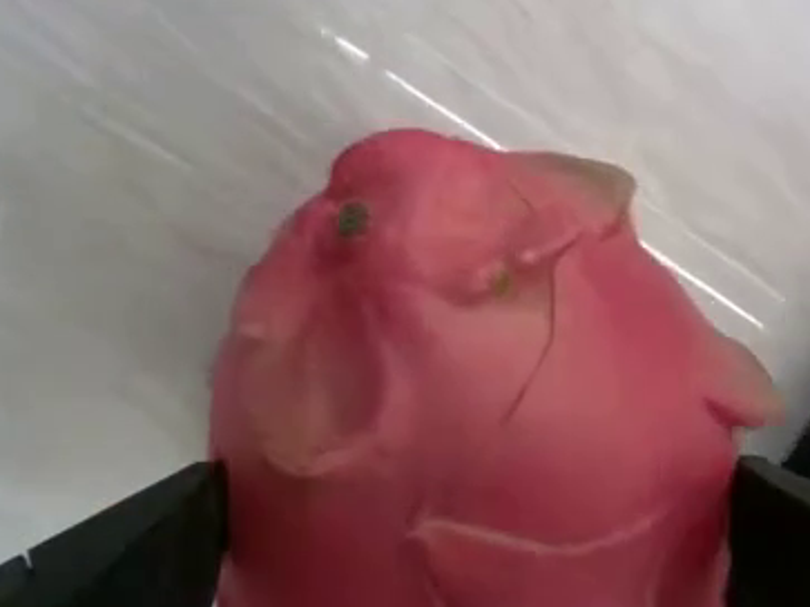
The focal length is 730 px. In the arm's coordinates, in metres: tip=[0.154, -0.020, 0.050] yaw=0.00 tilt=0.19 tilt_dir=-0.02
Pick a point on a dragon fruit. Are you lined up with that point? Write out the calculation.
Dragon fruit: pixel (463, 458)
Spot straight below the gripper: (492, 499)
Offset right in the picture ≈ -0.010 m
Offset up in the picture ≈ 0.018 m
Picture right, in the arm's axes = (cos(yaw), sin(yaw)) = (cos(0.00), sin(0.00)) = (1.000, 0.000)
Picture up, in the arm's axes = (-sin(yaw), cos(yaw)) = (0.000, 1.000)
Move = offset right × picture right + offset up × picture up = -0.010 × (1.000, 0.000) + 0.018 × (0.000, 1.000) = (-0.010, 0.018) m
New position = tip + move = (0.154, -0.020) + (-0.010, 0.018) = (0.144, -0.002) m
Distance to move = √((-0.010)² + 0.018²) = 0.021 m
Lined up (within 0.02 m)? 0.021 ≥ 0.02, so no
